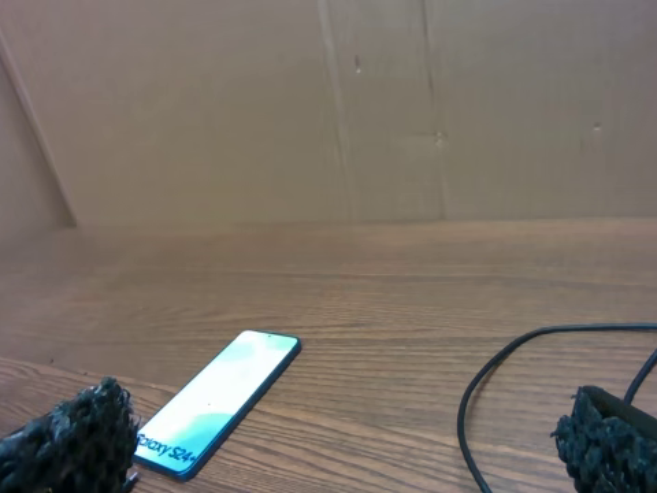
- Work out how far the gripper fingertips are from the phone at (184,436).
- 12.0 in
